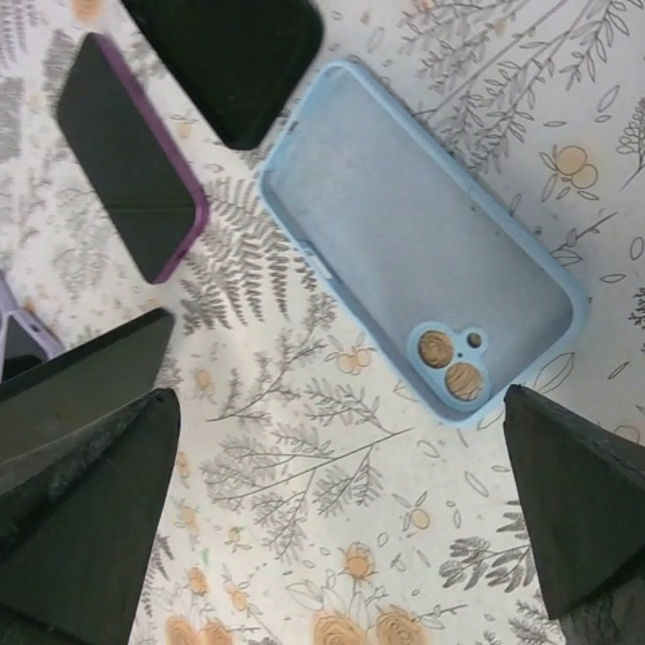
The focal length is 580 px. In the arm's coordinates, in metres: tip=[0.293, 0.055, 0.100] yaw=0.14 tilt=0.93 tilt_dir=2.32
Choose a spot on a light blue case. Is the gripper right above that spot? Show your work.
Light blue case: pixel (461, 296)
Spot straight below the gripper: (492, 345)
Error right in the picture ≈ -0.014 m
Error up in the picture ≈ 0.018 m
Picture right, in the arm's axes = (cos(yaw), sin(yaw)) = (cos(0.14), sin(0.14)) = (0.990, 0.140)
Picture up, in the arm's axes = (-sin(yaw), cos(yaw)) = (-0.140, 0.990)
Move = error right * picture right + error up * picture up = -0.014 * (0.990, 0.140) + 0.018 * (-0.140, 0.990) = (-0.016, 0.016) m
Goal = tip + move = (0.293, 0.055) + (-0.016, 0.016) = (0.277, 0.071) m
Distance to move = sqrt((-0.016)^2 + 0.016^2) = 0.023 m
Lined up (within 0.02 m)? 0.023 >= 0.02, so no
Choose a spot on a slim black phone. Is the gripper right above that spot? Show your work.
Slim black phone: pixel (141, 178)
Spot straight below the gripper: (492, 345)
Error right in the picture ≈ -0.210 m
Error up in the picture ≈ 0.076 m
Picture right, in the arm's axes = (cos(yaw), sin(yaw)) = (cos(0.14), sin(0.14)) = (0.990, 0.140)
Picture up, in the arm's axes = (-sin(yaw), cos(yaw)) = (-0.140, 0.990)
Move = error right * picture right + error up * picture up = -0.210 * (0.990, 0.140) + 0.076 * (-0.140, 0.990) = (-0.219, 0.046) m
Goal = tip + move = (0.293, 0.055) + (-0.219, 0.046) = (0.074, 0.101) m
Distance to move = sqrt((-0.219)^2 + 0.046^2) = 0.224 m
Lined up (within 0.02 m)? 0.224 >= 0.02, so no
